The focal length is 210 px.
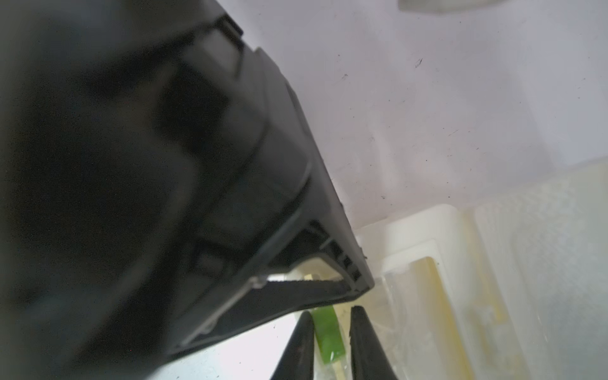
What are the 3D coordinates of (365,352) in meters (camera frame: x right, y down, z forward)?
(0.019, 0.048, 0.069)

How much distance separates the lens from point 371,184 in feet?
0.607

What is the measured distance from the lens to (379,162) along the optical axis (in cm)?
18.7

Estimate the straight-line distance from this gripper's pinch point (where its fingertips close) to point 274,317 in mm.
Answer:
25

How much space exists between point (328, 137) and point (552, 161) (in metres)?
0.215

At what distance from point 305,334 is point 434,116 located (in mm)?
199

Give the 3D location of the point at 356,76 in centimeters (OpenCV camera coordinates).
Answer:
(4.4, -9.9, 19.4)

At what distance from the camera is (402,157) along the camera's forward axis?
0.189 metres

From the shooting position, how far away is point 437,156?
191mm

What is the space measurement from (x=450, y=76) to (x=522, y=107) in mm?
76

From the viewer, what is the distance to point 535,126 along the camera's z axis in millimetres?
203

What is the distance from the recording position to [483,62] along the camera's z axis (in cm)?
20.4

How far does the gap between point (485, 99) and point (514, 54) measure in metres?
0.057

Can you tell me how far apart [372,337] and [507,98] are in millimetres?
248

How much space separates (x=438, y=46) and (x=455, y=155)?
0.100m

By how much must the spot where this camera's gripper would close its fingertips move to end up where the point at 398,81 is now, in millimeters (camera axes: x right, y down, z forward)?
(78, -147, 101)

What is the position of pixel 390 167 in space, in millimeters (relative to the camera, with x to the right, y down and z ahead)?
(72, -21, 187)

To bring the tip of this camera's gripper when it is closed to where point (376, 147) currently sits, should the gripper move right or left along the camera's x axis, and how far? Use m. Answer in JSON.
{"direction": "right", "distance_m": 0.055}

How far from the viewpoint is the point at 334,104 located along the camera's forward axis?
0.190m

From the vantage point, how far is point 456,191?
190 mm

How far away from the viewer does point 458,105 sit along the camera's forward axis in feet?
0.648
